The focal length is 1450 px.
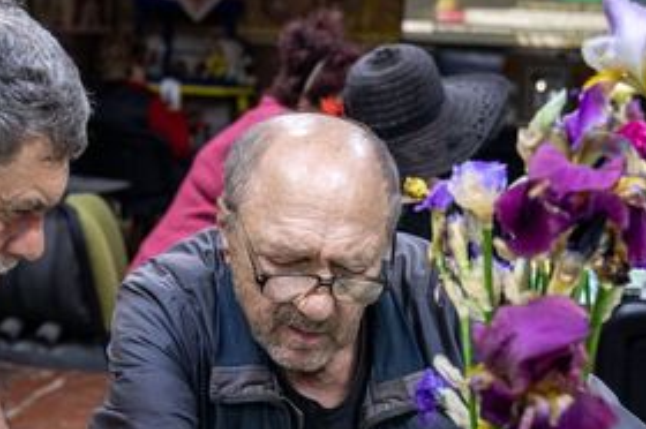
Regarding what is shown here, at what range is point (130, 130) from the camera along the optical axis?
26.8ft

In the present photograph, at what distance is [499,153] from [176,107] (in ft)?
15.9

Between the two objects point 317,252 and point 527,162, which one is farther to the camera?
point 317,252

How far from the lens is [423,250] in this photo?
2073 mm

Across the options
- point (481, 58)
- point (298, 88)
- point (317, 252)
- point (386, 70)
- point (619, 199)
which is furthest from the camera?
point (481, 58)

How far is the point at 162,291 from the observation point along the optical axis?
1930 mm

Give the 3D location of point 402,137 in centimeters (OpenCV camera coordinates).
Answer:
(19, -19, 353)

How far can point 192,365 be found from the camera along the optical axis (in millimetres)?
1895

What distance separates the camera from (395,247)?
80.7 inches

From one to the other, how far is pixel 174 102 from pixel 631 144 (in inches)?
331

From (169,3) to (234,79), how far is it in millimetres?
710

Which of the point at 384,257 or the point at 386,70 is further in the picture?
the point at 386,70

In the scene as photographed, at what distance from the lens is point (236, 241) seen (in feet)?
6.21

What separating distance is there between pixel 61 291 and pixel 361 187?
158 inches

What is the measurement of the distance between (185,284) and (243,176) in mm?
172

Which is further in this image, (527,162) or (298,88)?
(298,88)

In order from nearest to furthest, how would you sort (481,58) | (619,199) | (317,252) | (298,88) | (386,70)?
(619,199) < (317,252) < (386,70) < (298,88) < (481,58)

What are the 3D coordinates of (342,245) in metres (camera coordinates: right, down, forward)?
(0.02, 0.04, 1.82)

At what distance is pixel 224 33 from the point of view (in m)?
10.7

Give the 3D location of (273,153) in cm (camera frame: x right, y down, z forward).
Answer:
(-6, -8, 187)

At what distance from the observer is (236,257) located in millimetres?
1895

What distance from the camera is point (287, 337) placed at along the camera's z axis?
1849 mm

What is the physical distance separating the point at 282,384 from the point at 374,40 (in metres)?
9.23
